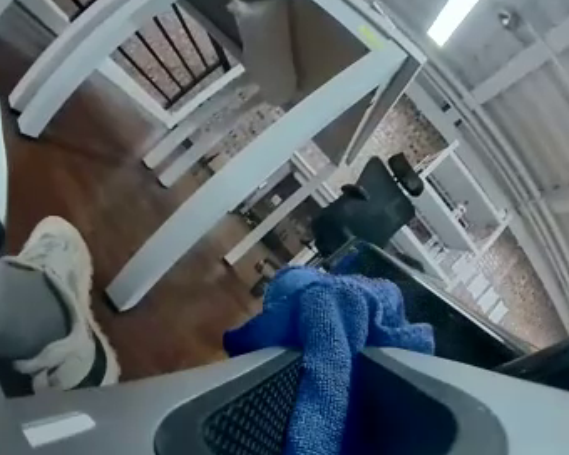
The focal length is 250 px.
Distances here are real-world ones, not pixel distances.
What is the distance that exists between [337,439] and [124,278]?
467 mm

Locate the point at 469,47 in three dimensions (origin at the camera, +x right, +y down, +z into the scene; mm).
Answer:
(1885, -1960, 1882)

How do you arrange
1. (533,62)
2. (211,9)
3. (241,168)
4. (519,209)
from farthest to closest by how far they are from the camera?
(519,209)
(533,62)
(211,9)
(241,168)

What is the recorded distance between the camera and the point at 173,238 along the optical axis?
0.425 meters

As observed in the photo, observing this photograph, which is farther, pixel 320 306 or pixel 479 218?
pixel 479 218

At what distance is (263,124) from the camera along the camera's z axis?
2.723 metres

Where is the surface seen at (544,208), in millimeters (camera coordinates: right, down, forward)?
(3081, -228, 2052)

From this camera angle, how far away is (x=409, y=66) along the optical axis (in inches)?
16.08

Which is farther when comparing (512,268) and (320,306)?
(512,268)

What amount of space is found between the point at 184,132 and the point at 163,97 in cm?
180.5

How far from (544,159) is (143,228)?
3676 mm

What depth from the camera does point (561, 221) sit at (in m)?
2.043

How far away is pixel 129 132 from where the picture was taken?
130.9cm

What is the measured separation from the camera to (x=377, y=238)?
1.544 metres

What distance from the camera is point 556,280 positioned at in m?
2.376

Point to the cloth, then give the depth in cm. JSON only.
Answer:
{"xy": [315, 362], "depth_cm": 9.5}

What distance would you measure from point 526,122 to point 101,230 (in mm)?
3494

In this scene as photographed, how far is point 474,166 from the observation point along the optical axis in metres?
2.520
